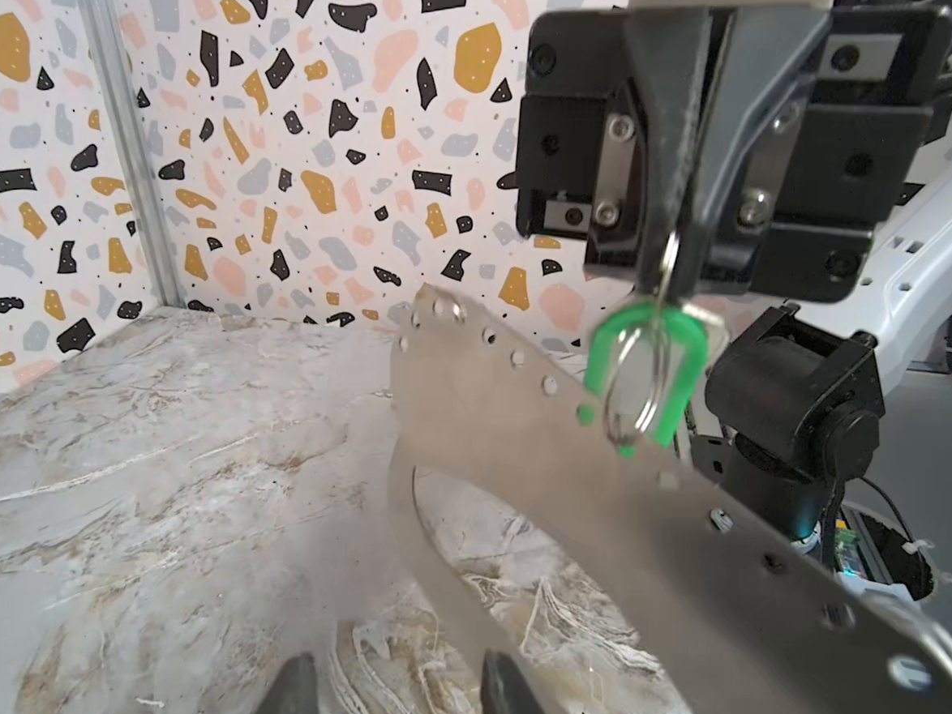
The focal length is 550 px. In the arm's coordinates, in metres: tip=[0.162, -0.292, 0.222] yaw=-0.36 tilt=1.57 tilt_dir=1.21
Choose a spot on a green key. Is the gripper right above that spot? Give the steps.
Green key: pixel (600, 357)
Where the gripper would land: below the picture
Error right in the picture ≈ 0.040 m
Error up in the picture ≈ 0.034 m
Picture right, in the arm's axes = (cos(yaw), sin(yaw)) = (cos(-0.36), sin(-0.36)) = (0.936, -0.352)
Picture up, in the arm's axes = (-sin(yaw), cos(yaw)) = (0.352, 0.936)
Move = error right * picture right + error up * picture up = 0.040 * (0.936, -0.352) + 0.034 * (0.352, 0.936) = (0.049, 0.018) m
Target = tip + move = (0.162, -0.292) + (0.049, 0.018) = (0.211, -0.274) m
Distance to move = sqrt(0.049^2 + 0.018^2) = 0.052 m
Lined up (within 0.02 m)? 0.052 >= 0.02, so no
